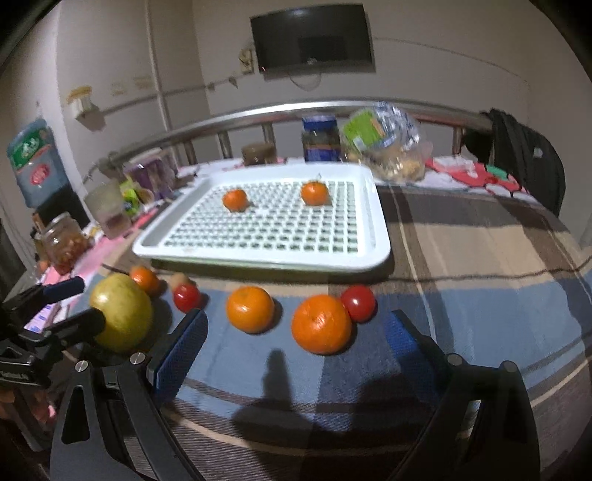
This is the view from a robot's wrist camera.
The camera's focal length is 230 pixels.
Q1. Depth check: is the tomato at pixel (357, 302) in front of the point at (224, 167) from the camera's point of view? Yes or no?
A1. Yes

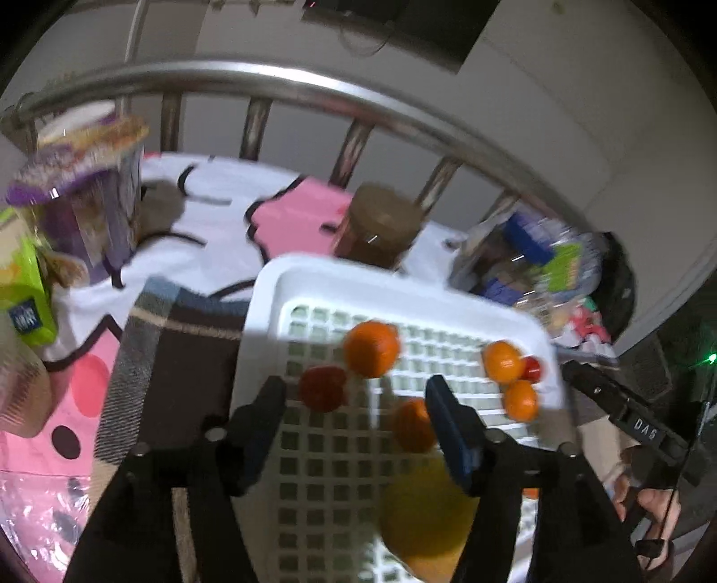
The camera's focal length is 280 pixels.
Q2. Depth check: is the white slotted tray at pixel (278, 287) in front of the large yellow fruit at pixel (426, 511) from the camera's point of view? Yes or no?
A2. No

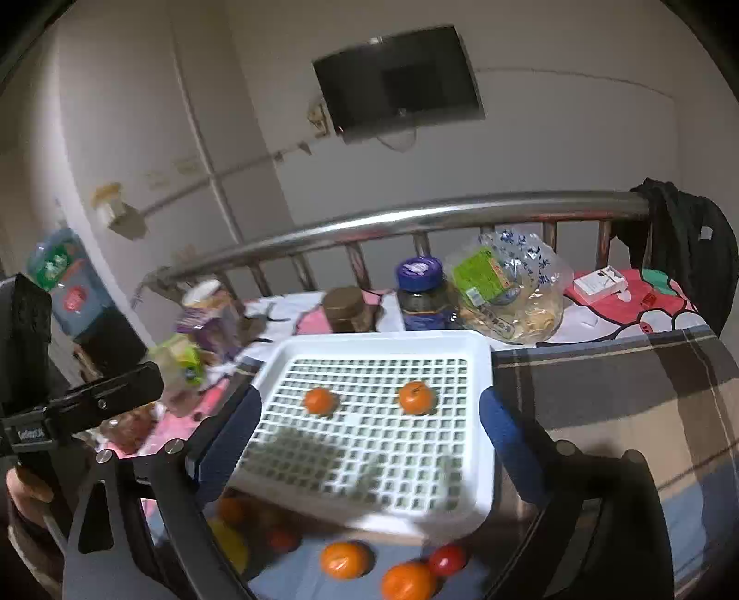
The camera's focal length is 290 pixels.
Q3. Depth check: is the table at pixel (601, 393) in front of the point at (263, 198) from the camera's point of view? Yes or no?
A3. Yes

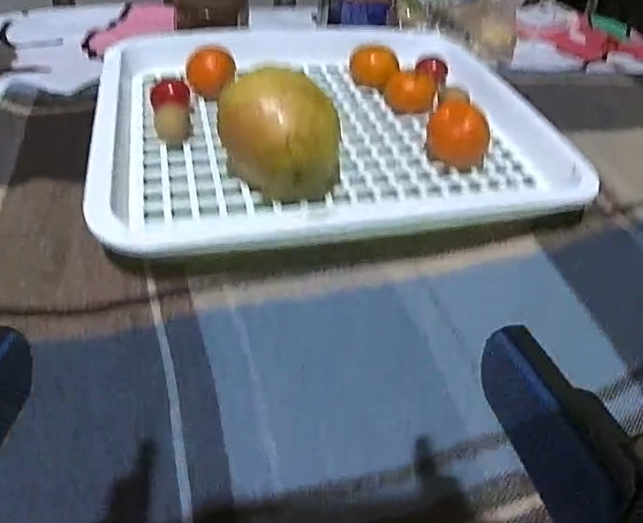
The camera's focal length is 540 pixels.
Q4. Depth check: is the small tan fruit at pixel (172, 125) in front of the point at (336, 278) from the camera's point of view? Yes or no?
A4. No

